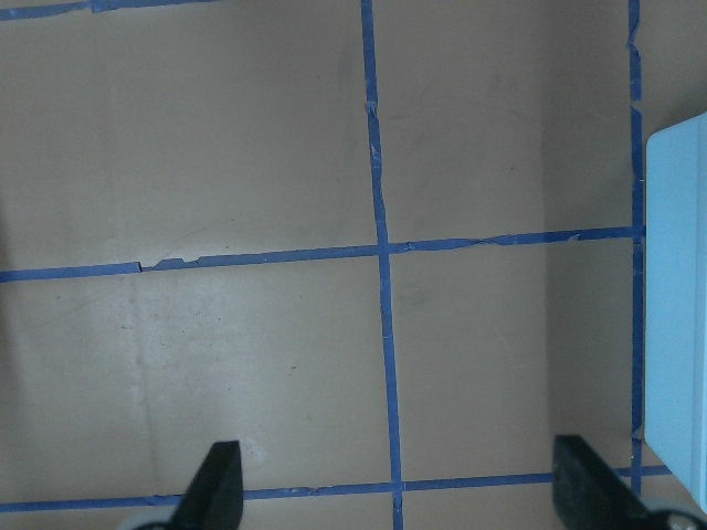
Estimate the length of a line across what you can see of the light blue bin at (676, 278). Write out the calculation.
Actual size ≈ 29.8 cm
Edge pixels: (676, 126), (676, 475)
Size in the image = 475 − 126 = 349 px
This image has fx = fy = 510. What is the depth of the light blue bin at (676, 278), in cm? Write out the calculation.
Depth = focal length × actual size / size in the image = 510 × 29.8 / 349 = 43.5 cm
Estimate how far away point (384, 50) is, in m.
0.460
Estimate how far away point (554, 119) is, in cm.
46.6
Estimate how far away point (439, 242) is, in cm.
48.3
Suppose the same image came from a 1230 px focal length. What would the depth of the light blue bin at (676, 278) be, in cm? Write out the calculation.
Depth = focal length × actual size / size in the image = 1230 × 29.8 / 349 = 105.0 cm
